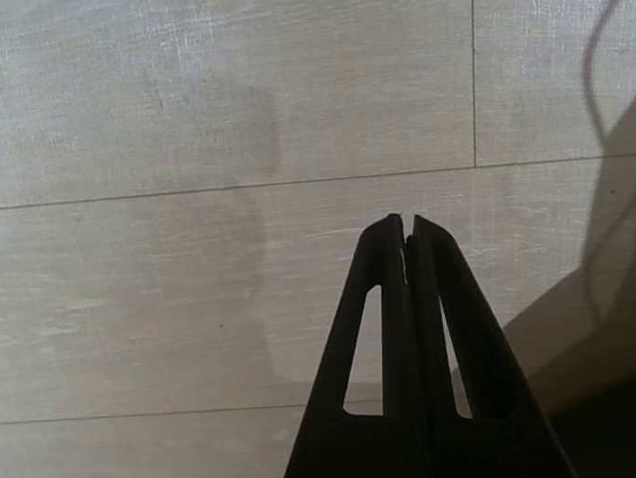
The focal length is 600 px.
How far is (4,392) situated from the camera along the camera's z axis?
0.531 metres

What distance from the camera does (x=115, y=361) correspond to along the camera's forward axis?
0.509 metres

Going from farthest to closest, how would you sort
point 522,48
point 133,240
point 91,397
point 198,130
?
point 91,397, point 133,240, point 198,130, point 522,48

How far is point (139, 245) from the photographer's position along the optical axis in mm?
467

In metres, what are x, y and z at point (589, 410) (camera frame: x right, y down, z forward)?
(0.225, 0.141, 0.476)

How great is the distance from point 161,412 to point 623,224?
0.409 m

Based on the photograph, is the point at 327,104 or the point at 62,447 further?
the point at 62,447

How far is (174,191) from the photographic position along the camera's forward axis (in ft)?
1.474

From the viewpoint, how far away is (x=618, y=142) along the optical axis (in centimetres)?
41.1

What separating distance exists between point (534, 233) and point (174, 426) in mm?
347

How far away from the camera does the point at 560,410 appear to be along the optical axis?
1.623 feet

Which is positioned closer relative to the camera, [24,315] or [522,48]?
[522,48]

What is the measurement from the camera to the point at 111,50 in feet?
1.361

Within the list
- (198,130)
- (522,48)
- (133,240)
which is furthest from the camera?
(133,240)

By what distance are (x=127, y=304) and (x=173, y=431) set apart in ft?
0.421

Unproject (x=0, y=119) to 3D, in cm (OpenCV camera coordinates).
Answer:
(-22.4, -8.4, 43.9)

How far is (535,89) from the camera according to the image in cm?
40.3

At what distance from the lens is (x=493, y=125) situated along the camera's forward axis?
16.29 inches

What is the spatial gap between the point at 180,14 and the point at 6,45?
12.2 centimetres

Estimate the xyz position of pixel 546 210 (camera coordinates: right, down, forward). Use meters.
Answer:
(0.170, -0.021, 0.434)

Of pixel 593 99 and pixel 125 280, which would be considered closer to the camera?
pixel 593 99

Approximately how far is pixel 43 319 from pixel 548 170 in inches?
16.24

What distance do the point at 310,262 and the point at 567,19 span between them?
0.244 meters
